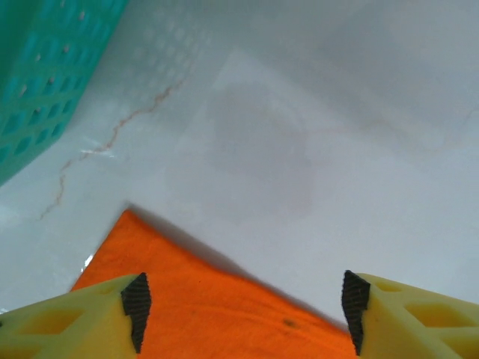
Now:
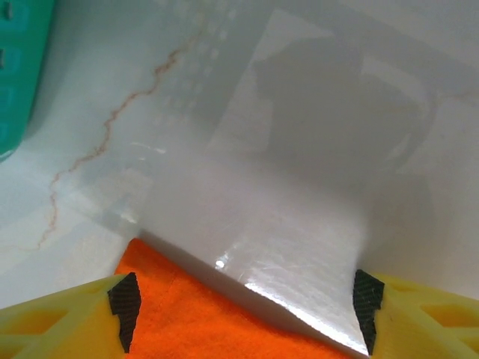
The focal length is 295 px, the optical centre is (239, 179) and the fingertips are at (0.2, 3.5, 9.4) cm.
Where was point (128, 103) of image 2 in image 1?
[133, 116]
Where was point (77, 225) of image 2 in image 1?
[78, 200]
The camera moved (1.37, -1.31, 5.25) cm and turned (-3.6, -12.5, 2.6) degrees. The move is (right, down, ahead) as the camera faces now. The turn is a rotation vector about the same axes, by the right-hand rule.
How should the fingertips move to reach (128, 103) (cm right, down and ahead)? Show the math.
Same point in image 1: (133, 116)
Lens distortion: small
Corrected for the turn = (133, 116) rotated by (3.6, 12.5, -2.6) degrees = (197, 103)
Shift in x = 197 - 128 = 69 px
Pixels from centre = 197 - 239 = -42 px
Depth = (focal length × move right - pixels from centre × move ahead) / shift = (295 × 1.37 - (-42) × 5.25) / 69 = (404.15 - (-220.5)) / 69 = 624.65 / 69 = 9.1 cm
Right of the camera = (x - centre x) × depth / focal length = (128 - 239) × 9.1 / 295 = -3.4 cm
Down from the camera = (y - centre y) × depth / focal length = (103 - 179) × 9.1 / 295 = -2.3 cm
From the fingertips = (right, down, depth) - fingertips = (-3.4, -2.3, 9.1) - (0.2, 3.5, 9.4) = (-3.6, -5.8, -0.3) cm
Would closing now pinch that exact spot? no
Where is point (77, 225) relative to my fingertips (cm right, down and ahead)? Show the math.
Same point in image 1: (78, 200)
Lens distortion: small
Corrected for the turn = (78, 200) rotated by (3.6, 12.5, -2.6) degrees = (155, 186)
Shift in x = 155 - 77 = 78 px
Pixels from centre = 155 - 239 = -84 px
Depth = (focal length × move right - pixels from centre × move ahead) / shift = (295 × 1.37 - (-84) × 5.25) / 78 = (404.15 - (-441)) / 78 = 845.15 / 78 = 10.8 cm
Right of the camera = (x - centre x) × depth / focal length = (77 - 239) × 10.8 / 295 = -5.9 cm
Down from the camera = (y - centre y) × depth / focal length = (225 - 179) × 10.8 / 295 = 1.7 cm
From the fingertips = (right, down, depth) - fingertips = (-5.9, 1.7, 10.8) - (0.2, 3.5, 9.4) = (-6.1, -1.8, 1.4) cm
Would closing now pinch that exact spot? no
